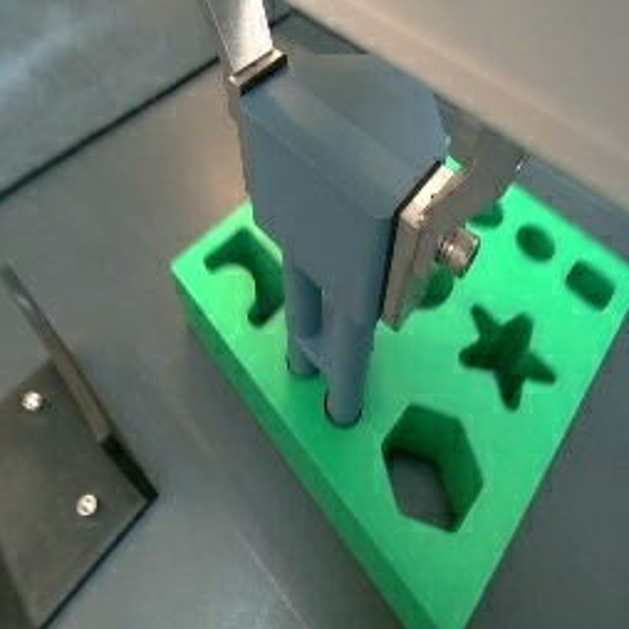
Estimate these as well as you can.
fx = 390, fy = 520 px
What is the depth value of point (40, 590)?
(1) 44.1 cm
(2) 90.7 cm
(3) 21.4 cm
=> (3) 21.4 cm
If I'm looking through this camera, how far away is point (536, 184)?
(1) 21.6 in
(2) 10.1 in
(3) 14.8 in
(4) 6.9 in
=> (3) 14.8 in
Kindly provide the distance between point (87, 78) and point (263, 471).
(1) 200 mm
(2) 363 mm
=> (2) 363 mm
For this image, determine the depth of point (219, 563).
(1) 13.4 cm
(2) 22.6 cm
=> (2) 22.6 cm
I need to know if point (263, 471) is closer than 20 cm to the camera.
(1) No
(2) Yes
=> (1) No
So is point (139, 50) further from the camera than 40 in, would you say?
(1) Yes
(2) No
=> (2) No
